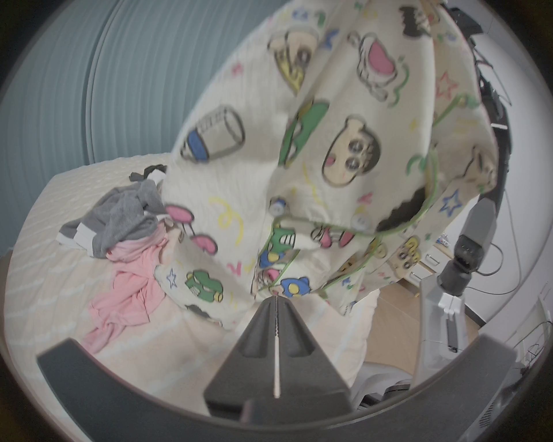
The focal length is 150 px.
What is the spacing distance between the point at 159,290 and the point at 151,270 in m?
0.036

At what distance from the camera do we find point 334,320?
0.829 ft

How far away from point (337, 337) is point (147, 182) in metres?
0.495

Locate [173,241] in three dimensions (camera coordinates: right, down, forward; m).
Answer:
(-0.243, 0.050, 0.310)

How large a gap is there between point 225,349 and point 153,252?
220 millimetres

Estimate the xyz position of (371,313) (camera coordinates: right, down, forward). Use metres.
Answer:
(0.226, 0.220, 0.280)

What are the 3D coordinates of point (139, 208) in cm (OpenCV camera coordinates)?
(-27.4, -2.5, 23.4)

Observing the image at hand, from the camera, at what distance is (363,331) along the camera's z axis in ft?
0.790

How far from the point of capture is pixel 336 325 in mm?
245

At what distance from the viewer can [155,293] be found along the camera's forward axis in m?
0.196

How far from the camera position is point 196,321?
0.193 meters

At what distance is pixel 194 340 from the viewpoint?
6.69 inches

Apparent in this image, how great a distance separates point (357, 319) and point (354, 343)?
56 millimetres

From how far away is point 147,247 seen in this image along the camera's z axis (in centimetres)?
22.8

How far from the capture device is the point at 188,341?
0.541 feet

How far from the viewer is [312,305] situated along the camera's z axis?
0.274m

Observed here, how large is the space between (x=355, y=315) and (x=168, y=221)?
0.483 meters

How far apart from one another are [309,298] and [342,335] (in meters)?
0.102
